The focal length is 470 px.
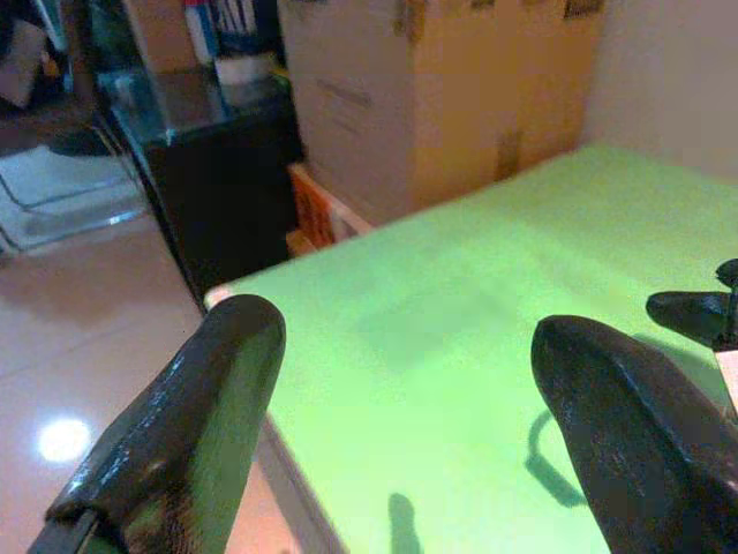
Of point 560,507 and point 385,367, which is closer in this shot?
point 560,507

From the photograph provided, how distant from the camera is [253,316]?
0.090 m

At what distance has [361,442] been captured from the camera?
1.027ft

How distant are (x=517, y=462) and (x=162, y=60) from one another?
44.04 inches

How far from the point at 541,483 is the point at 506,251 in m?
0.257

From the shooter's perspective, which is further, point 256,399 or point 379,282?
point 379,282

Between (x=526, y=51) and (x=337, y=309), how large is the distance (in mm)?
404

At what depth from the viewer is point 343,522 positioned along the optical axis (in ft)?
0.892

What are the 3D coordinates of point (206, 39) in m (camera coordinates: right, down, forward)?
(-0.364, -0.517, 1.010)

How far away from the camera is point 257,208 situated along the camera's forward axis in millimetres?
906

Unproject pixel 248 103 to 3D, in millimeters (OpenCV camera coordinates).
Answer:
(-237, -328, 877)

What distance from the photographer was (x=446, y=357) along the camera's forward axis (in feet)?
1.217

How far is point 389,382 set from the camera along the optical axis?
1.160 ft

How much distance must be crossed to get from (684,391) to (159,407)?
0.075m

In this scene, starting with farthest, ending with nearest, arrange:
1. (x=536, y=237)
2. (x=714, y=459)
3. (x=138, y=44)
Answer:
(x=138, y=44), (x=536, y=237), (x=714, y=459)

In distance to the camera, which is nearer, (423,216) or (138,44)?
(423,216)

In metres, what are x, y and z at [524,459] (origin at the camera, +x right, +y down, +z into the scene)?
(0.094, 0.115, 0.295)

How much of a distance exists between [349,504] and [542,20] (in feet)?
1.867

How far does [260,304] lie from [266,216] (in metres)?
0.861

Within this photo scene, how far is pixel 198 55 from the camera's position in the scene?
1046mm

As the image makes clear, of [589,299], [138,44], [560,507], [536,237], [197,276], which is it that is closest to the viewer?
[560,507]

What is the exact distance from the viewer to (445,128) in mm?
562

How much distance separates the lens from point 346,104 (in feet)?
2.129
